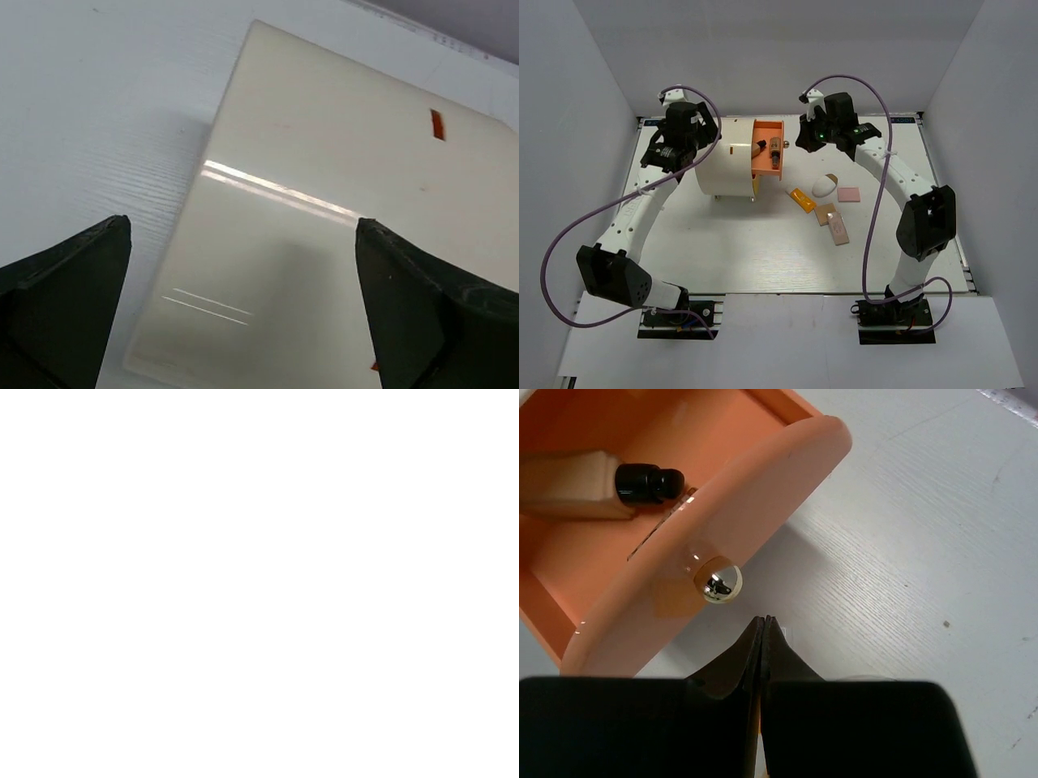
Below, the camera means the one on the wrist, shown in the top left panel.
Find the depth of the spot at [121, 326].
Approx. 15.3 inches.
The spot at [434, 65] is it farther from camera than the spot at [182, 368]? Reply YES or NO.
YES.
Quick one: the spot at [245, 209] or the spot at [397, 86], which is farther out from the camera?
The spot at [397, 86].
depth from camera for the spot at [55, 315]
Approx. 3.8 inches.
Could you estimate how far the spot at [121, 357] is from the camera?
Approx. 15.2 inches.
